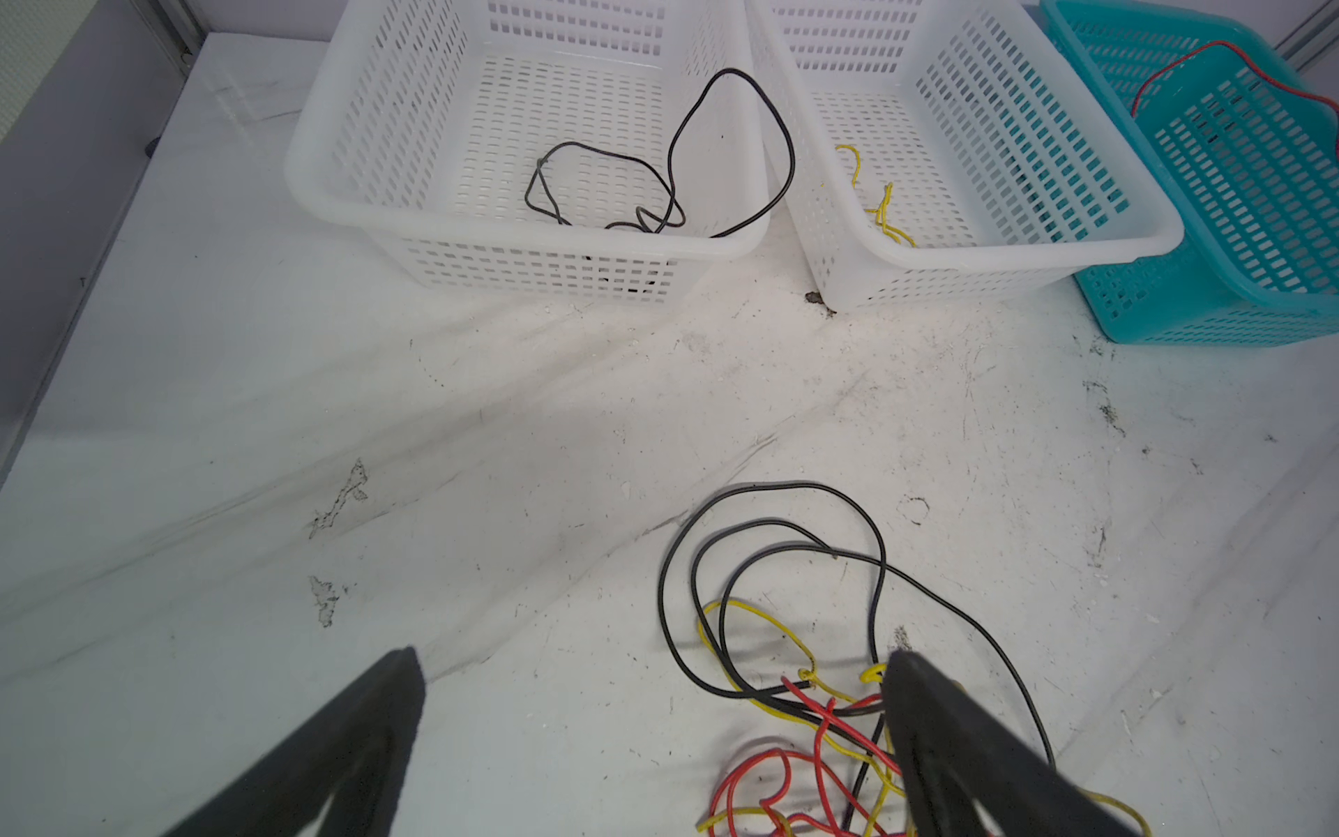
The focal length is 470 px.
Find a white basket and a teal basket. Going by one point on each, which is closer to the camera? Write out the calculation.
White basket: at (453, 88), depth ≈ 40.9 cm
Teal basket: at (1211, 117), depth ≈ 50.8 cm
Depths: 40.9 < 50.8
Answer: white basket
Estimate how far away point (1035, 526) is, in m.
0.339
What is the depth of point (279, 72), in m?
0.413
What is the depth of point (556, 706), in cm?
25.5
